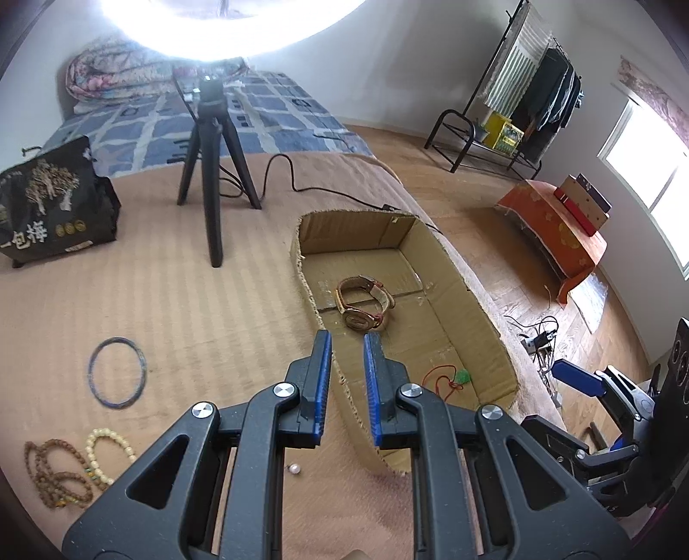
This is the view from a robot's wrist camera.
- The point at <265, 321> and the point at <491, 132>: distance? Answer in meters. Answer in JSON.
- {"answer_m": 2.124}
- For this photo, is the point at <265, 321> or the point at <387, 394> closer to the camera? Answer in JSON.
- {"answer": "point at <387, 394>"}
- Is the point at <491, 132> out past 1 m from the camera? Answer in JSON.
- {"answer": true}
- Tell me which of the point at <184, 220> and the point at <313, 72> is more distant from the lens. Answer in JSON.
- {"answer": "point at <313, 72>"}
- depth from camera for the point at <380, 412>
Answer in meters. Answer in JSON.
- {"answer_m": 0.072}
- What is the direct line distance between the point at <380, 412> and the point at <324, 74>? Answer in meters. Answer in JSON.
- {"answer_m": 1.695}
